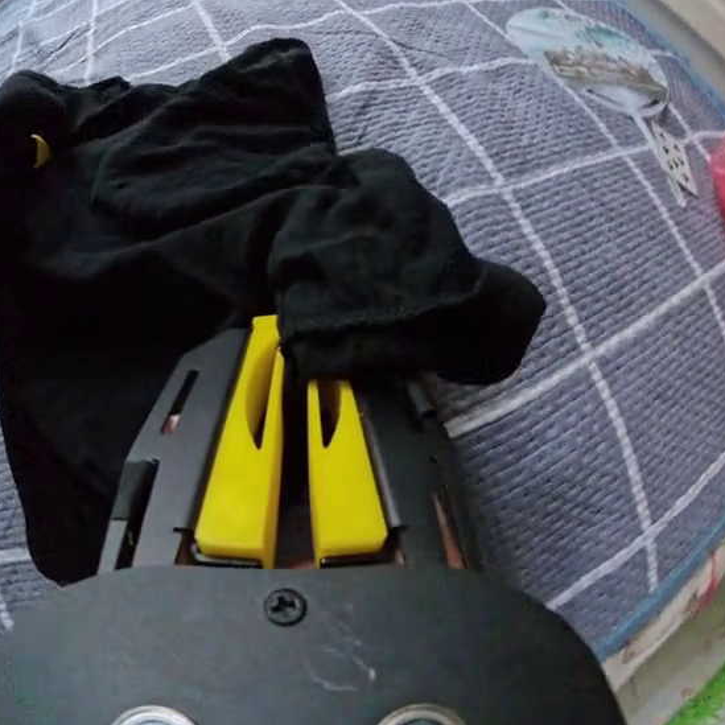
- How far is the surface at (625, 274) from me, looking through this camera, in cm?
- about 24.0 cm
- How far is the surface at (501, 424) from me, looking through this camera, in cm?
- about 21.1 cm
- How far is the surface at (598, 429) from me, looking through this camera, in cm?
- about 21.5 cm
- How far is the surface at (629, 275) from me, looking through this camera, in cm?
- about 24.0 cm
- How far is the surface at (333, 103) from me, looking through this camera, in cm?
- about 24.8 cm
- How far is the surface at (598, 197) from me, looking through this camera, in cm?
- about 25.0 cm
